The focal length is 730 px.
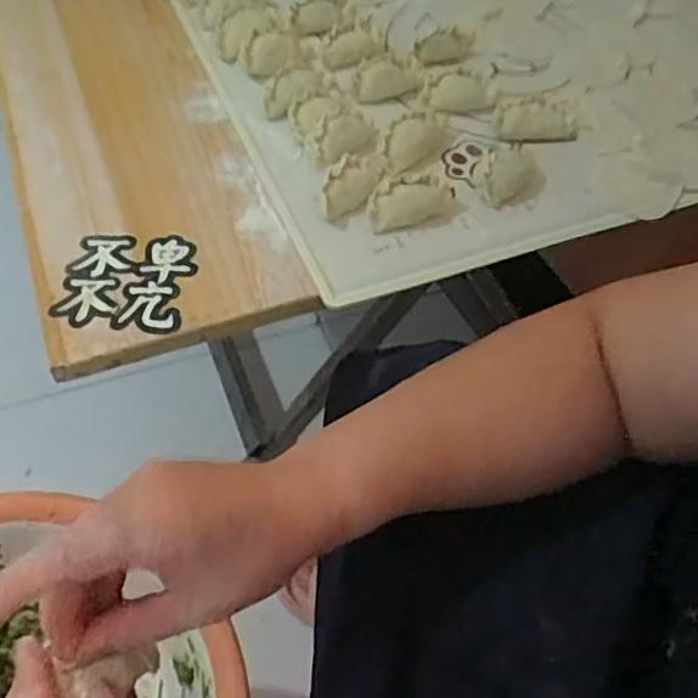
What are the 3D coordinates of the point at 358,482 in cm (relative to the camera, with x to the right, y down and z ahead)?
(0.4, 6.2, 33.8)

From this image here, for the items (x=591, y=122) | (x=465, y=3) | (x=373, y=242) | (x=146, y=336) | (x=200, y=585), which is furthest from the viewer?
(x=465, y=3)

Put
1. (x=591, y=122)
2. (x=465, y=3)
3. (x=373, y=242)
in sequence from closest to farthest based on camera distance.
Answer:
(x=373, y=242) < (x=591, y=122) < (x=465, y=3)

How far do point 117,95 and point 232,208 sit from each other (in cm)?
14.7

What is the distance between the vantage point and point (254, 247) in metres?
0.457

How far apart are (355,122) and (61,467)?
654 mm

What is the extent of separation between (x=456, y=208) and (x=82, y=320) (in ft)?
0.797

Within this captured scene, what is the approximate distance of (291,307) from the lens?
17.18 inches

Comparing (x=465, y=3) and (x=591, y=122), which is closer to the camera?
(x=591, y=122)

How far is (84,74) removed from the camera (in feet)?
1.809

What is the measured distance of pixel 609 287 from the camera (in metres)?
0.405

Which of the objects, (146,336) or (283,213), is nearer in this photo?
(146,336)

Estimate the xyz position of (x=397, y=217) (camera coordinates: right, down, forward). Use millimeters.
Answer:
(31, -85, 467)

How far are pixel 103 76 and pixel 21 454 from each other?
560 millimetres

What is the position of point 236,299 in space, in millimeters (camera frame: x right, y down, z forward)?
(-67, -29, 432)

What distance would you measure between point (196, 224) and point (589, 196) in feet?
0.864

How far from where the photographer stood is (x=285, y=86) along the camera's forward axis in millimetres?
517

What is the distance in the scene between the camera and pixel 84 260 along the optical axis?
0.447 metres

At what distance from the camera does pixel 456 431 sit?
0.362 m

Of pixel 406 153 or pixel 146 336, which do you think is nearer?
pixel 146 336

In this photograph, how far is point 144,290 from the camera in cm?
43.4

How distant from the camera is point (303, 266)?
0.446 metres
